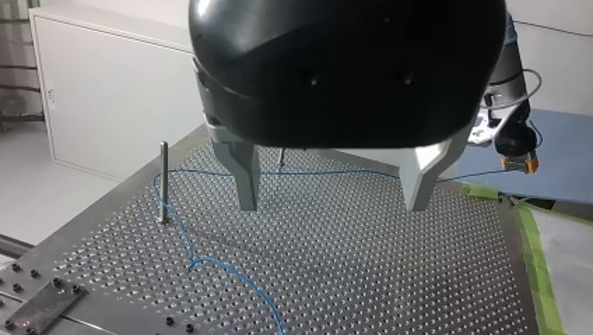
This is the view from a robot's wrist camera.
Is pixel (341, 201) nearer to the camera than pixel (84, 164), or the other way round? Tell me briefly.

Comparing pixel (84, 164) with pixel (341, 201), the nearer to the camera is pixel (341, 201).

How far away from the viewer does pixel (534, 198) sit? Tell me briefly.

Pixel (534, 198) appears at a camera distance of 1113 mm.

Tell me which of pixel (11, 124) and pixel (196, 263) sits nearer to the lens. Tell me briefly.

Out of pixel (11, 124) and pixel (196, 263), closest to the camera is pixel (196, 263).

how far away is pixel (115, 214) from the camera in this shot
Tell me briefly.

The distance from the camera to pixel (115, 214) is 752 mm.

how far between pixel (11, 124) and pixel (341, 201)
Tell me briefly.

Pixel (11, 124) and pixel (341, 201) sit about 2104 mm from each other.

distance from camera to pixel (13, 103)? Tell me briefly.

Along the camera's viewing axis, pixel (13, 103) is 2169 mm out.

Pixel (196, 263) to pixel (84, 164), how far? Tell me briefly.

The 3D distance between pixel (196, 263) and pixel (84, 164) comes to 1598 mm.

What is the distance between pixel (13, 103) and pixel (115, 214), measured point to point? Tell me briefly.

Measured point to point, pixel (13, 103) and pixel (115, 214) are 1874 mm apart.

